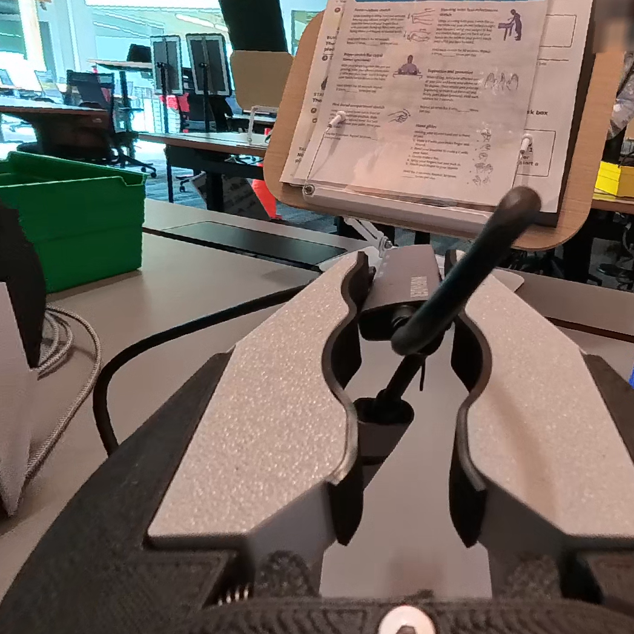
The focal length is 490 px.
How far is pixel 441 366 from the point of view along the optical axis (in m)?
0.379

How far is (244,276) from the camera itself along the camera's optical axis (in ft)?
1.861

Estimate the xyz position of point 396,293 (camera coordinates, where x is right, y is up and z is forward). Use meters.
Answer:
(0.021, 0.006, 0.121)

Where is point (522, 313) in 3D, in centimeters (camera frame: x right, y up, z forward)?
(4.5, 0.1, 9.8)

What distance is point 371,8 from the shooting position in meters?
0.515

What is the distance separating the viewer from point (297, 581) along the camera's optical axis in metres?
0.060

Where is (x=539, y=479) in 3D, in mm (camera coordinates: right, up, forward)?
(32, -23, 66)

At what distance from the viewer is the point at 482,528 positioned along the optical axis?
2.80 inches

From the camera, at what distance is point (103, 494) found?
0.247ft

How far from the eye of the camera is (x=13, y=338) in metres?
0.245

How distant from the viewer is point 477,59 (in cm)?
45.4

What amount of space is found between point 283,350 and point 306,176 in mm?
439

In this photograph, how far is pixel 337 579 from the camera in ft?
0.692

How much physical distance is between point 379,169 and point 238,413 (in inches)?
17.06
